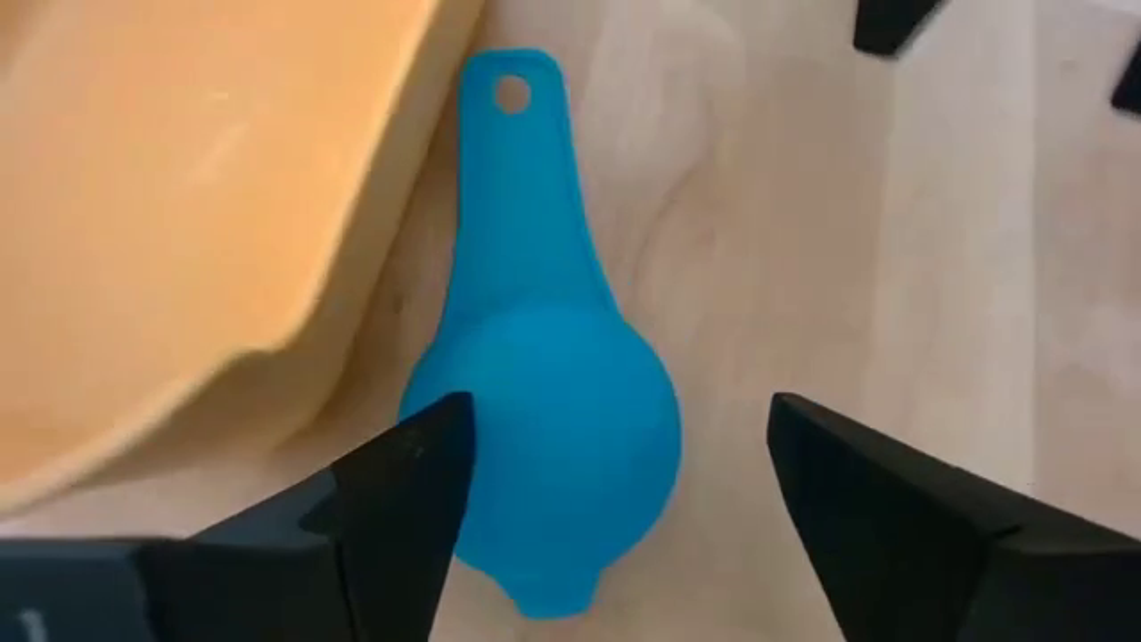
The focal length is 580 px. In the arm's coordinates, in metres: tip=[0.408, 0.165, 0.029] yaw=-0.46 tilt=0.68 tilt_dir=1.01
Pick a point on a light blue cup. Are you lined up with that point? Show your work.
Light blue cup: at (544, 419)
Spot straight below the gripper: (622, 432)
Error right in the picture ≈ -0.016 m
Error up in the picture ≈ 0.002 m
Picture right, in the arm's axes = (cos(yaw), sin(yaw)) = (cos(-0.46), sin(-0.46)) = (0.896, -0.444)
Picture up, in the arm's axes = (-sin(yaw), cos(yaw)) = (0.444, 0.896)
Move = error right × picture right + error up × picture up = -0.016 × (0.896, -0.444) + 0.002 × (0.444, 0.896) = (-0.013, 0.009) m
Goal = tip + move = (0.408, 0.165) + (-0.013, 0.009) = (0.395, 0.174) m
Distance to move = √((-0.013)² + 0.009²) = 0.016 m
Lined up (within 0.02 m)? 0.016 < 0.02, so yes
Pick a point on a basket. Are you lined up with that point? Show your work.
Basket: at (180, 214)
Spot straight below the gripper: (622, 432)
Error right in the picture ≈ -0.108 m
Error up in the picture ≈ 0.056 m
Picture right, in the arm's axes = (cos(yaw), sin(yaw)) = (cos(-0.46), sin(-0.46)) = (0.896, -0.444)
Picture up, in the arm's axes = (-sin(yaw), cos(yaw)) = (0.444, 0.896)
Move = error right × picture right + error up × picture up = -0.108 × (0.896, -0.444) + 0.056 × (0.444, 0.896) = (-0.072, 0.098) m
Goal = tip + move = (0.408, 0.165) + (-0.072, 0.098) = (0.336, 0.263) m
Distance to move = √((-0.072)² + 0.098²) = 0.122 m
Lined up (within 0.02 m)? 0.122 ≥ 0.02, so no
